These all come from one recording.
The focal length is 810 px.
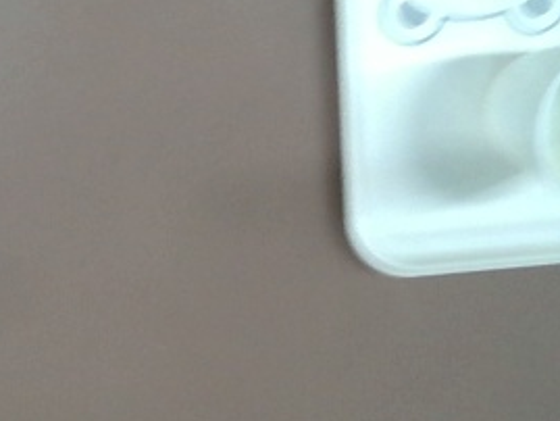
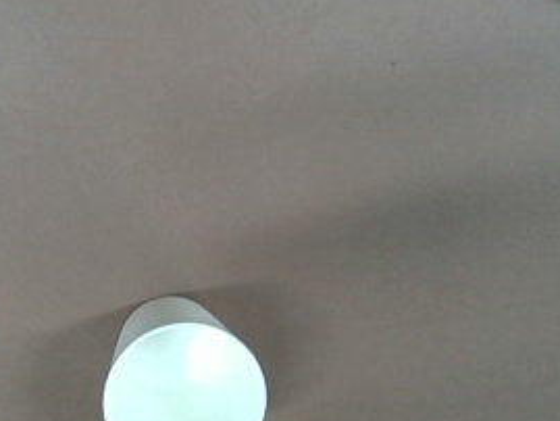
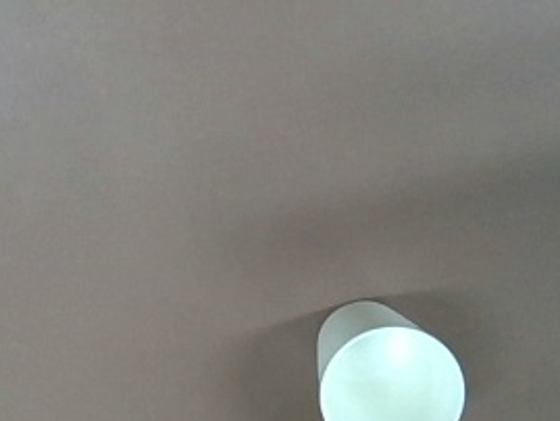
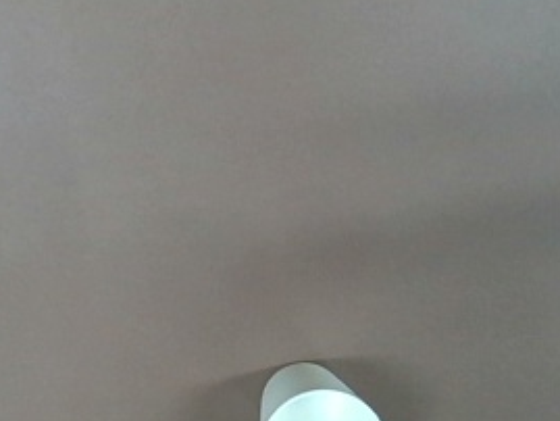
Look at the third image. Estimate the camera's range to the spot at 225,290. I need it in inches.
20.3 inches

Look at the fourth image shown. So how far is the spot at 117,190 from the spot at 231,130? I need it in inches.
3.5 inches

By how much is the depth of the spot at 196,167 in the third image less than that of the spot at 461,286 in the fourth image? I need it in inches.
3.2 inches

